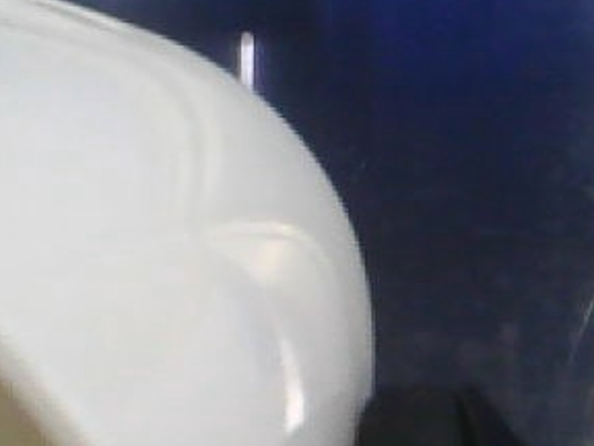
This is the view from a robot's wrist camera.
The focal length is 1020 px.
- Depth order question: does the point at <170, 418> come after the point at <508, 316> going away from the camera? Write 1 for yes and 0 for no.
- 0
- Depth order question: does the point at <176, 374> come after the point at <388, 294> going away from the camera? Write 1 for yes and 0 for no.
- 0
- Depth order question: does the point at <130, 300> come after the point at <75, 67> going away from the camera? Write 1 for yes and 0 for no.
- 0
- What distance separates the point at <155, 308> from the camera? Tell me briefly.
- Somewhere near 8.4 centimetres.
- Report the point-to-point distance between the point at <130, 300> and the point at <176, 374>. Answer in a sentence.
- It's about 0.7 centimetres.
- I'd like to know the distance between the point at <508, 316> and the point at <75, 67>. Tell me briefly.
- Approximately 28.2 centimetres.
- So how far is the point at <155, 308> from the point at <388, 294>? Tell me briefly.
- 29.8 centimetres
